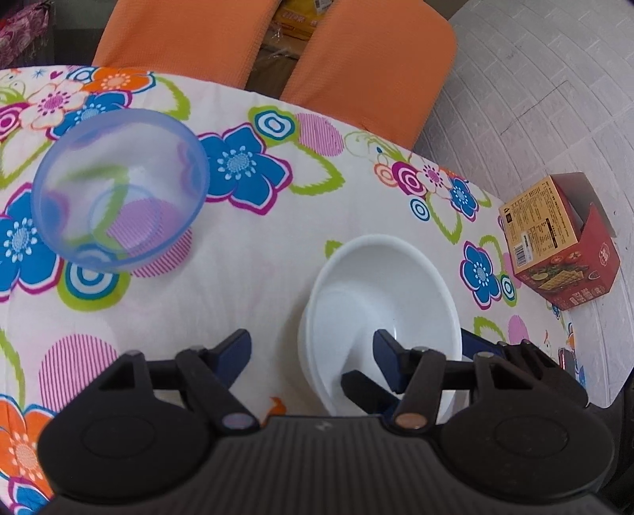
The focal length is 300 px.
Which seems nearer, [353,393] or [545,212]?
[353,393]

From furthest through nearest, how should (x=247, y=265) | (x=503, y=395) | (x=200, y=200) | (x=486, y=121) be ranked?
(x=486, y=121), (x=247, y=265), (x=200, y=200), (x=503, y=395)

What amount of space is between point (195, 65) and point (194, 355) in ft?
2.11

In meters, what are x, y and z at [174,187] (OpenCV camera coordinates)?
(-0.100, -0.050, 0.171)

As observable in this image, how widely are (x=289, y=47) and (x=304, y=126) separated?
2.297 ft

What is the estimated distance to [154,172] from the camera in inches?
6.56

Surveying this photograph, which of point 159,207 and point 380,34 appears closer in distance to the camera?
point 159,207

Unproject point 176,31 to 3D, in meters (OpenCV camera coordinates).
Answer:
(-0.316, -0.486, 0.409)

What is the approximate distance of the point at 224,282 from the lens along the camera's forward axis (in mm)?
166

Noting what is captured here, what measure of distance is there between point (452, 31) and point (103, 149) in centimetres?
80.6

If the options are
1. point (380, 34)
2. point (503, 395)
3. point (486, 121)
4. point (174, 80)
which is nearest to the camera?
point (503, 395)

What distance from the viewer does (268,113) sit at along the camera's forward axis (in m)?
0.24

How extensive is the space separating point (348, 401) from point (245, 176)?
0.17 meters

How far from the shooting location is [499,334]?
28.5 cm

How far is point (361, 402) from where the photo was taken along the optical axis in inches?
5.88

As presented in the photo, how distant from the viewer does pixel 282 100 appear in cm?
59.9

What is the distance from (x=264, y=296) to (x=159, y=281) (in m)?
0.06

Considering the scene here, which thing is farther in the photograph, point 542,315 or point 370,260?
point 542,315

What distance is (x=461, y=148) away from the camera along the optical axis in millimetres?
752

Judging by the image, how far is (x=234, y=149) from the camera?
20.7cm

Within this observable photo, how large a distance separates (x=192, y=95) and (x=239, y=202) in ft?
0.40

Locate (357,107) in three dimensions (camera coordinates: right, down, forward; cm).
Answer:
(7.4, -38.5, 65.5)

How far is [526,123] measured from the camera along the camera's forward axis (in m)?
0.55
